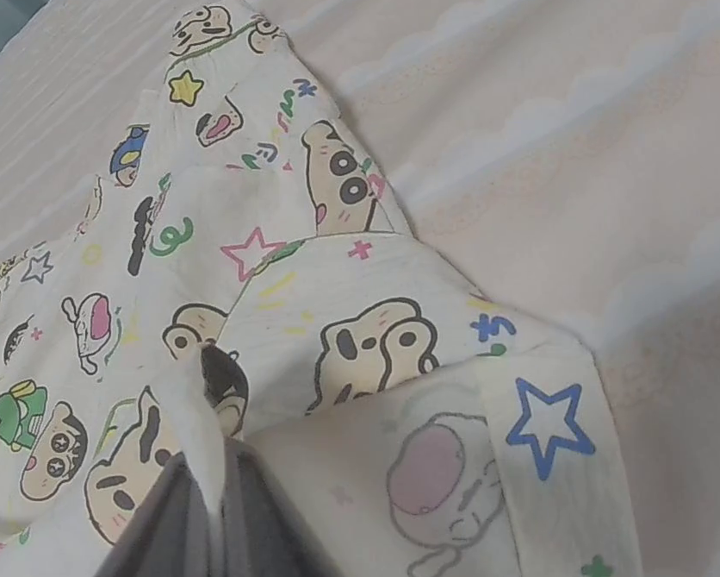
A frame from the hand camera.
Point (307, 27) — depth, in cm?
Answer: roughly 23.9 cm
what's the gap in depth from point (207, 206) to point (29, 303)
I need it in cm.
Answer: roughly 7.8 cm
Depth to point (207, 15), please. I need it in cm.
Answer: roughly 24.5 cm
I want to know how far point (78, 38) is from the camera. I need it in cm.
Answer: roughly 49.5 cm
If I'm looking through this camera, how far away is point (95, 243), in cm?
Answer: roughly 23.6 cm
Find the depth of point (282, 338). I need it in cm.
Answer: roughly 15.3 cm
